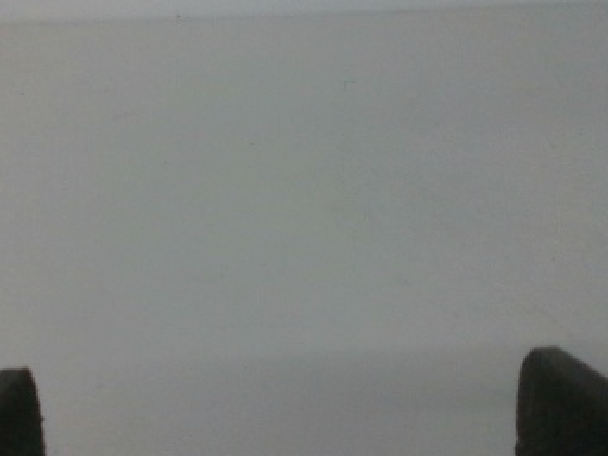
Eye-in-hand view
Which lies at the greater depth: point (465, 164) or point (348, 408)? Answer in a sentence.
Point (465, 164) is the more distant one.
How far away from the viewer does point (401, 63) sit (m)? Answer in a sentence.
The camera is 0.550 m from point (401, 63).
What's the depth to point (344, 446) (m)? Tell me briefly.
0.278 m or so.
